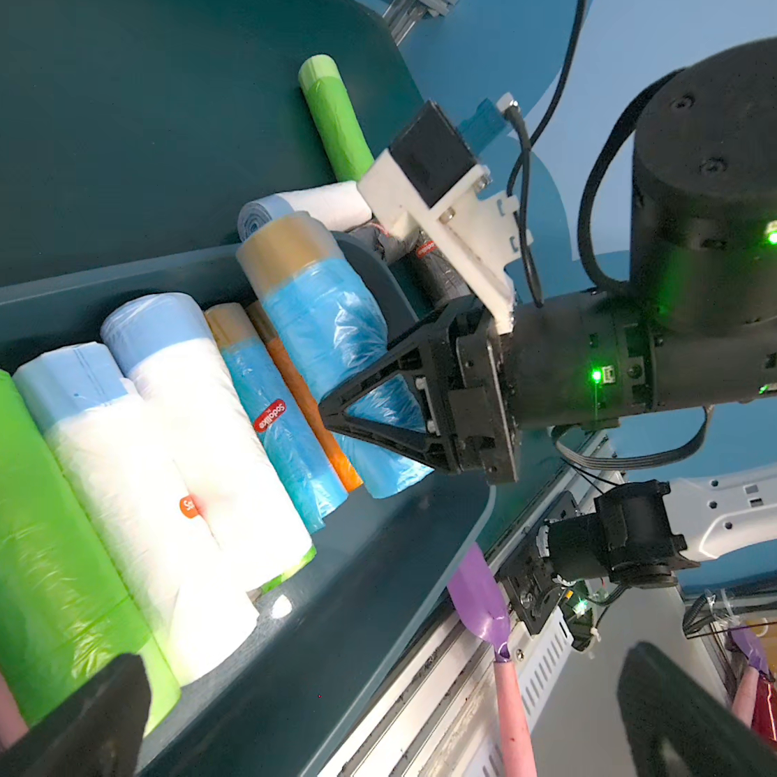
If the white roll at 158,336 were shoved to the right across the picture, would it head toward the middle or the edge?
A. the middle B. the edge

A

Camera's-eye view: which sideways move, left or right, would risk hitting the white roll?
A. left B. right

A

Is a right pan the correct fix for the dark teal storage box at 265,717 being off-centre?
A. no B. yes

A

